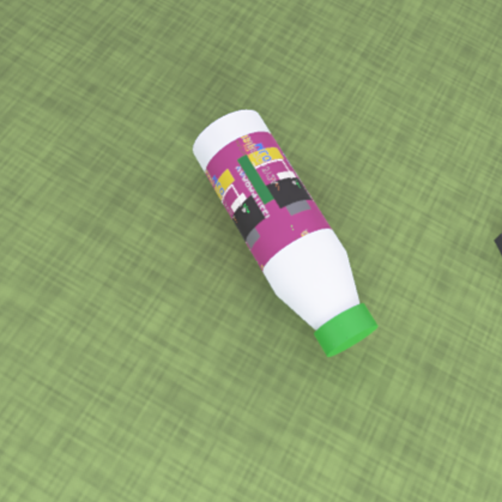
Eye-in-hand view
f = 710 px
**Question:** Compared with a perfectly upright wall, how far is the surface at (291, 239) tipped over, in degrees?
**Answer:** 70

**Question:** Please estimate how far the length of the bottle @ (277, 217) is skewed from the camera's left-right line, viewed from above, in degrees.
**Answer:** 61

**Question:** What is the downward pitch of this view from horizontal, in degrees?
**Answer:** 65

